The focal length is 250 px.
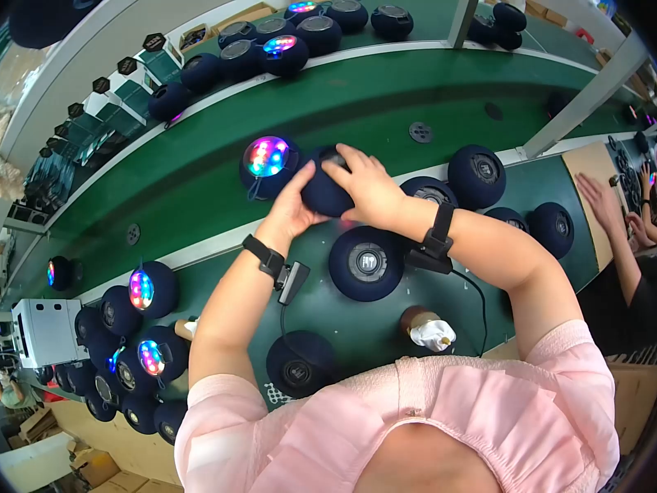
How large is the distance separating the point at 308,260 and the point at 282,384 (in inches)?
10.01

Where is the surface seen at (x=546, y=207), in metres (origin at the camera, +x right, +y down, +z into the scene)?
(0.504, -0.090, 0.413)

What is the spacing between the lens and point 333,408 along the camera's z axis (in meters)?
0.200

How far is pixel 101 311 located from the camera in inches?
17.79

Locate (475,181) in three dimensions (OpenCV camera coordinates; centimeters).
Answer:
(29.0, -12.7, 42.5)

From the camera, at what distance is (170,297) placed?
1.731 ft

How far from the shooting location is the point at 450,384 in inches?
8.36

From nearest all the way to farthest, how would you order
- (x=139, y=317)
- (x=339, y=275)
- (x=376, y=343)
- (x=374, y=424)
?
(x=374, y=424) < (x=339, y=275) < (x=376, y=343) < (x=139, y=317)

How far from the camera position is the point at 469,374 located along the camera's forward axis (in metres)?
0.205

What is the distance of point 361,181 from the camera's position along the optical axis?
0.338 m

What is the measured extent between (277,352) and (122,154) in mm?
817

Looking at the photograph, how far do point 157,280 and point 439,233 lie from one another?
0.619m

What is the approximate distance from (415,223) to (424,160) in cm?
28.5

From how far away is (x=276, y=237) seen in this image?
36.3 cm

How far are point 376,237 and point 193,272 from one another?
1.383 feet

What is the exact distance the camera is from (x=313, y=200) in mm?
415

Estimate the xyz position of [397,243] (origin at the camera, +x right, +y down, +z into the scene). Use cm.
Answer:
(12.0, -0.6, 42.8)

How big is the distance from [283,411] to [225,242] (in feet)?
1.382

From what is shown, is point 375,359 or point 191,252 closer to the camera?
point 375,359

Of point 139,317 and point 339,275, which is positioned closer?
point 339,275

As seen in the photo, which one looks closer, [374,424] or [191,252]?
[374,424]

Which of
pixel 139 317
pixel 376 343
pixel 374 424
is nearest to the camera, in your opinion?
pixel 374 424

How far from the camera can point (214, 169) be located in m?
0.612
